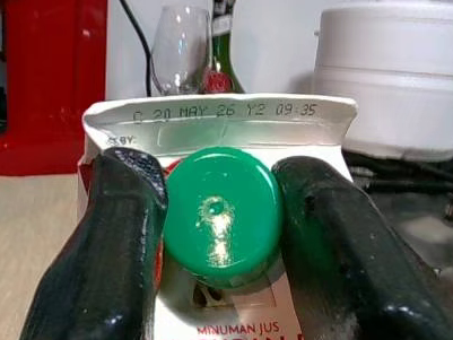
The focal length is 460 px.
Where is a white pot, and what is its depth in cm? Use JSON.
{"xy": [402, 54], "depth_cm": 47.8}
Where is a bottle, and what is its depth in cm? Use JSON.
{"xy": [219, 79], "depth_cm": 58.0}
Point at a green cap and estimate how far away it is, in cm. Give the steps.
Position in the image: (221, 226)
Edge pixels: (218, 287), (228, 148)
Size in the image = √((228 - 218)² + (287 - 148)²) = 139 px
Real size ≈ 2.9 cm
Distance = focal length × real size / size in the image = 460 × 2.9 / 139 = 9.6 cm
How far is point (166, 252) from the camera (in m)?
0.09
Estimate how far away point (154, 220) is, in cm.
8.1
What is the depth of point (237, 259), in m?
0.09
